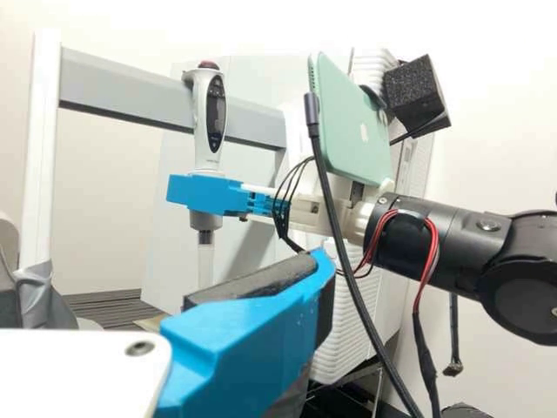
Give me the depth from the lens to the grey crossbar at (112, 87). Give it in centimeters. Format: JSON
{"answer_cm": 35.3}
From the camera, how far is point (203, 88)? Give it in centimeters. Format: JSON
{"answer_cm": 37.8}
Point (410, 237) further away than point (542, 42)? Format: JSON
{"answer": false}
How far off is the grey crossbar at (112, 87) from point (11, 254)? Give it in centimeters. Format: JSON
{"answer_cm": 16.7}
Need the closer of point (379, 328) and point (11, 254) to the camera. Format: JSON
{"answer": "point (11, 254)"}
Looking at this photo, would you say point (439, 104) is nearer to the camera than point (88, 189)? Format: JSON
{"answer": true}
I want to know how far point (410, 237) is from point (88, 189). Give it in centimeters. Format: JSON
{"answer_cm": 74.9}
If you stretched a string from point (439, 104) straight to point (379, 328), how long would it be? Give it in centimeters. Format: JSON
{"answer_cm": 35.0}
